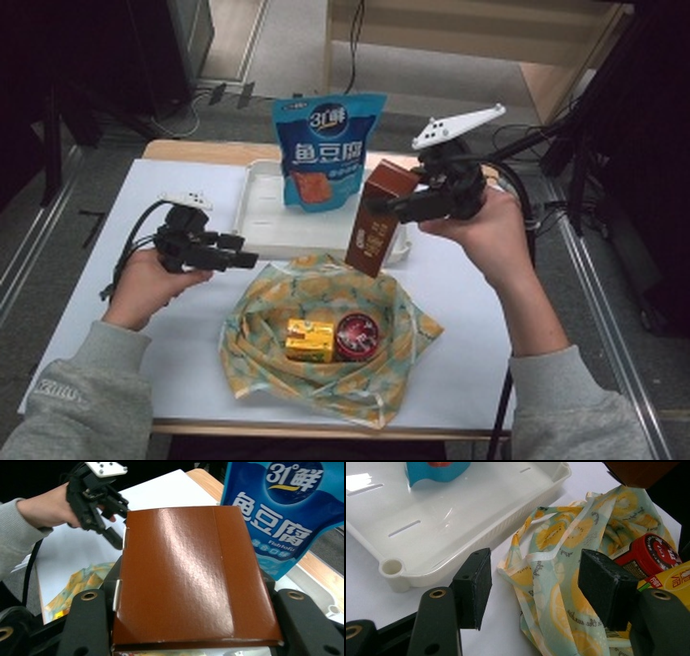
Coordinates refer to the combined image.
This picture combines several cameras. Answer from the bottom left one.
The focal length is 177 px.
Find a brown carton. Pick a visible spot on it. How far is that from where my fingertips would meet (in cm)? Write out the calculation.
Where the fingertips would meet: at (185, 568), depth ~ 11.2 cm
Brown carton: at (183, 574), depth ~ 7.5 cm
Ahead = object depth - fingertip depth = 7.5 - 11.2 = -3.7 cm
Right of the fingertips ~ -0.4 cm
Down from the fingertips ~ 0.0 cm
Straight-line distance = sqrt(ahead**2 + right**2 + down**2) = sqrt((-3.7)**2 + (-0.4)**2 + 0.0**2) = 3.7 cm
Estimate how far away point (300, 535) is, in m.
0.242
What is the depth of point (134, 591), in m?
0.072
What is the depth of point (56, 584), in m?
0.395
